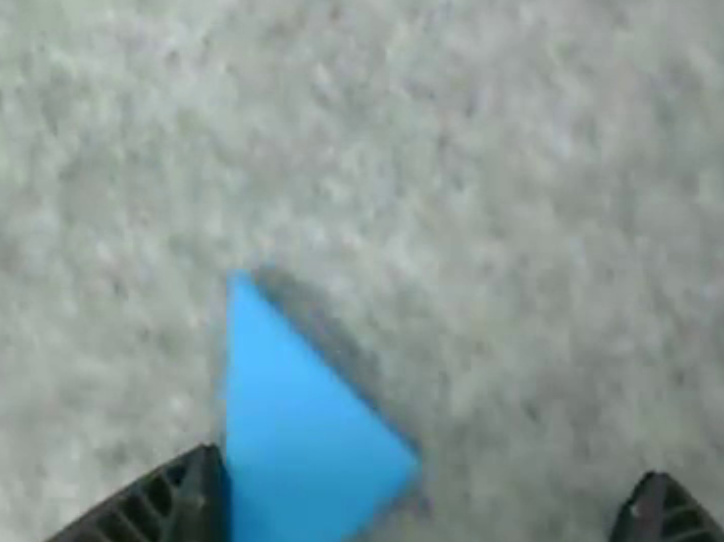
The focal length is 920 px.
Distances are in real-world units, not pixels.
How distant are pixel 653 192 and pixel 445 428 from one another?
0.134 ft

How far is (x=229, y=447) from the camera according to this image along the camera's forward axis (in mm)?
117

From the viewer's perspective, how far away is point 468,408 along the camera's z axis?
11.9cm

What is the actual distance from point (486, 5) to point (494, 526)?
6.8 cm

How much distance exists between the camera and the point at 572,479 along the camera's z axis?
11.8 centimetres

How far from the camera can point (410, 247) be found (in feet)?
0.404

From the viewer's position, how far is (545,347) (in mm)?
121

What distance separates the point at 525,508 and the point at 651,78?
5.8cm

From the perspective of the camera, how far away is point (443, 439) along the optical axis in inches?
4.66

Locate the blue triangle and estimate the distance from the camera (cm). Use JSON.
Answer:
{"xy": [306, 453], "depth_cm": 11.6}

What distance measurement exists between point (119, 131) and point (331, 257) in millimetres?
34

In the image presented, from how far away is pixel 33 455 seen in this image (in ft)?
0.380

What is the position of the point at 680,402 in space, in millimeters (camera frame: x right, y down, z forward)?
(40, 17, 121)

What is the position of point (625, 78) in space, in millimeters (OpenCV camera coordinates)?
(34, -25, 127)

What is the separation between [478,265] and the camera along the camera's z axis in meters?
0.123
